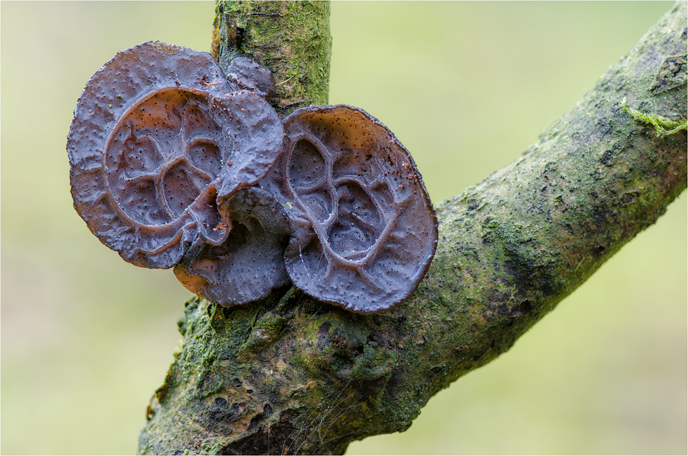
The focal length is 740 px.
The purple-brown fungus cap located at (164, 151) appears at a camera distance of 0.166 metres.
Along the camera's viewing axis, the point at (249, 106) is 0.160 metres out.
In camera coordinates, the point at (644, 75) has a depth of 0.176 metres.
